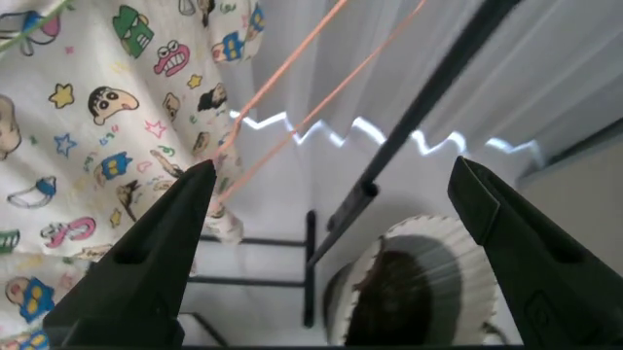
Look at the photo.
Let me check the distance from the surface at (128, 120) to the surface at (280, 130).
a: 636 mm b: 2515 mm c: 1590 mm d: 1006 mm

d

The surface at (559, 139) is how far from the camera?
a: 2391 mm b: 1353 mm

b

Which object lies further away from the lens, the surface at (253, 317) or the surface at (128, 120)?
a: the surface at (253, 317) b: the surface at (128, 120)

a

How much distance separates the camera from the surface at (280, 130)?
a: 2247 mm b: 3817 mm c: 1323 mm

c

